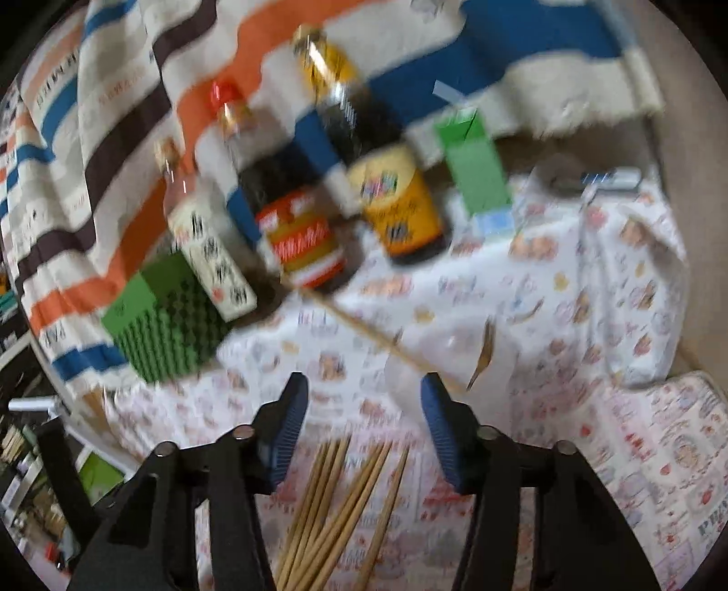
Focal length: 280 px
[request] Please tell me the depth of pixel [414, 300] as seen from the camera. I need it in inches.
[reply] 9.1 in
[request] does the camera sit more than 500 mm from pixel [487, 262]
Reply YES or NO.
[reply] NO
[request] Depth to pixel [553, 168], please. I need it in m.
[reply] 0.237 m
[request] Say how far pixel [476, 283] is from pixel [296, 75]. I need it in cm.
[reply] 25.1 cm
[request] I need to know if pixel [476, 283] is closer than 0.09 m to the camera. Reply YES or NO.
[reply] NO
